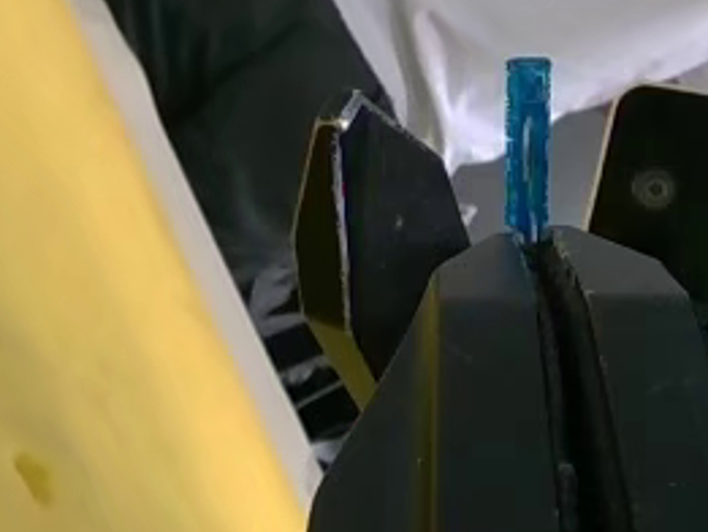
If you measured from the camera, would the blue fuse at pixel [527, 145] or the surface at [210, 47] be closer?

blue fuse at pixel [527, 145]

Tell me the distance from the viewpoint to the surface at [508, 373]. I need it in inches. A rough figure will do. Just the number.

3

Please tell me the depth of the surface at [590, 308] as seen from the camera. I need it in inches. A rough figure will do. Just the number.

3

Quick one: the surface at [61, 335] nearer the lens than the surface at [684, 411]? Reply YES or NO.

NO

